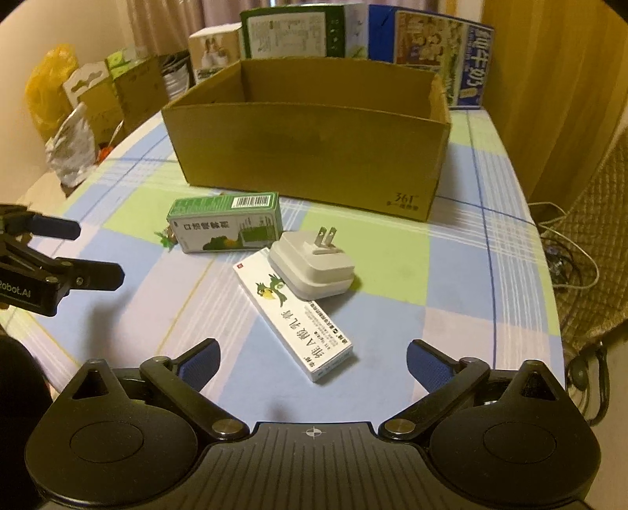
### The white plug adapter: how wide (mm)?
56

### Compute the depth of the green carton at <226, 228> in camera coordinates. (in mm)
284

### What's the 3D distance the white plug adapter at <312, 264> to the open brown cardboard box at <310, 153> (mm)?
138

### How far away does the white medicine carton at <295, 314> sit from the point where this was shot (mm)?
231

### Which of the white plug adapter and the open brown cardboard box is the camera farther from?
open brown cardboard box

